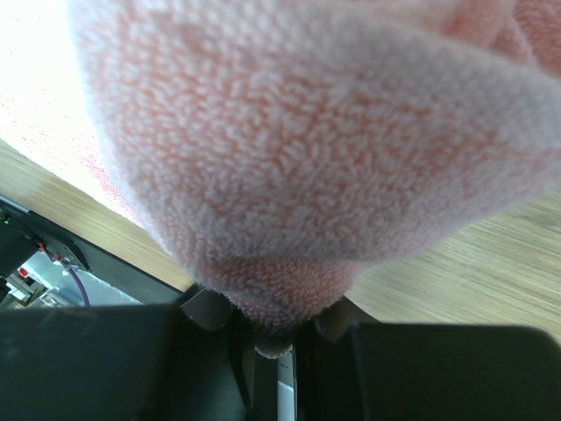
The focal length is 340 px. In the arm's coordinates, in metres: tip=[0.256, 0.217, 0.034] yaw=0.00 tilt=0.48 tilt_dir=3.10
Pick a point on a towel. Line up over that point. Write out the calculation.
Towel: at (296, 144)
Spot straight below the gripper: (300, 213)
Offset right in the picture ≈ 0.022 m
Offset up in the picture ≈ 0.088 m
Picture right, in the arm's axes = (cos(yaw), sin(yaw)) = (cos(0.00), sin(0.00)) = (1.000, 0.000)
Picture up, in the arm's axes = (-sin(yaw), cos(yaw)) = (0.000, 1.000)
Move = offset right × picture right + offset up × picture up = 0.022 × (1.000, 0.000) + 0.088 × (0.000, 1.000) = (0.022, 0.088) m
Goal = tip + move = (0.256, 0.217) + (0.022, 0.088) = (0.278, 0.305) m
Length of the move = √(0.022² + 0.088²) = 0.091 m
Lined up before moving (within 0.02 m)? 0.091 ≥ 0.02, so no
